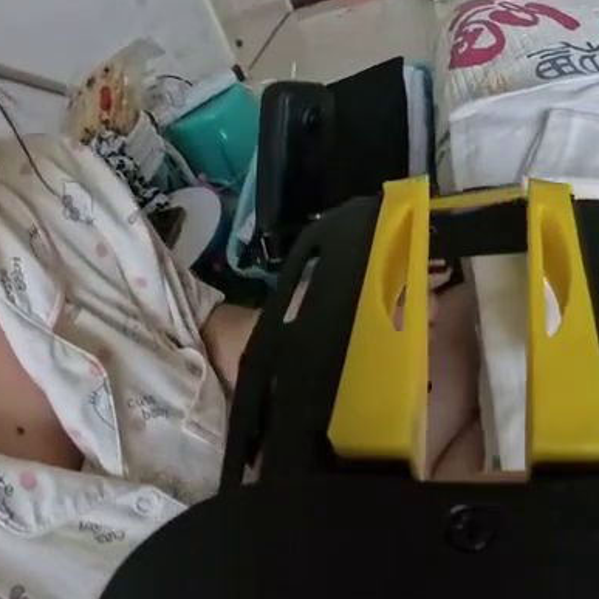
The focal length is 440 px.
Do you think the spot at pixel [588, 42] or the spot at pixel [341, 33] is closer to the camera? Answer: the spot at pixel [588, 42]
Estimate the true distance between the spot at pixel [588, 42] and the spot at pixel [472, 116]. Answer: 0.26 metres
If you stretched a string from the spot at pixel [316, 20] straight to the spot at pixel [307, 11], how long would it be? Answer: 0.34 metres
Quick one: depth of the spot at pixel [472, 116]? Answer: 0.41 metres
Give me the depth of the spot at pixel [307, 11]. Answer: 3.13 metres
